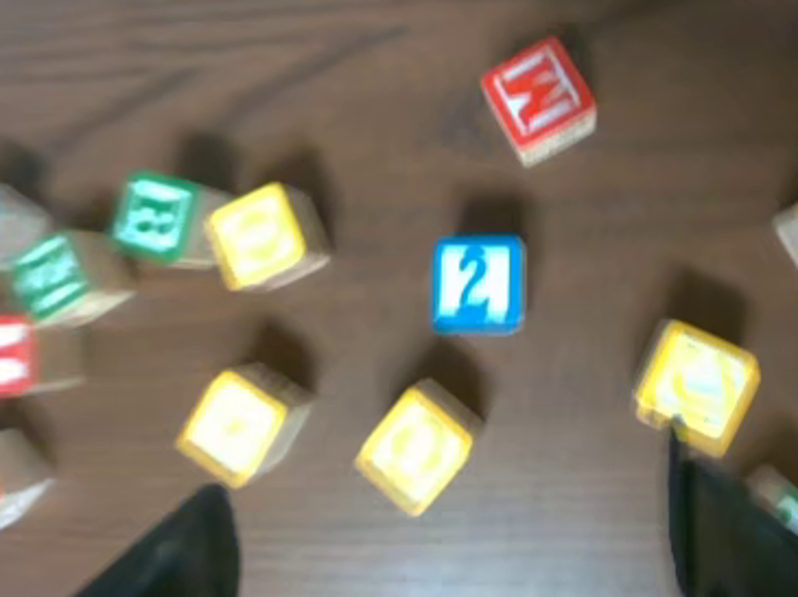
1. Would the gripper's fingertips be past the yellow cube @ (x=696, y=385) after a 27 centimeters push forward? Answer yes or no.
Yes.
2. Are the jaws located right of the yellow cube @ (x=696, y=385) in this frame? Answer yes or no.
No.
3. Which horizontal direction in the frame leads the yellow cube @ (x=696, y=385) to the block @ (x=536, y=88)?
left
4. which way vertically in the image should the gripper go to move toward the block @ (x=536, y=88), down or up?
up
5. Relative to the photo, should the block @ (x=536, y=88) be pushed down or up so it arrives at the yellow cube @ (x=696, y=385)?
down
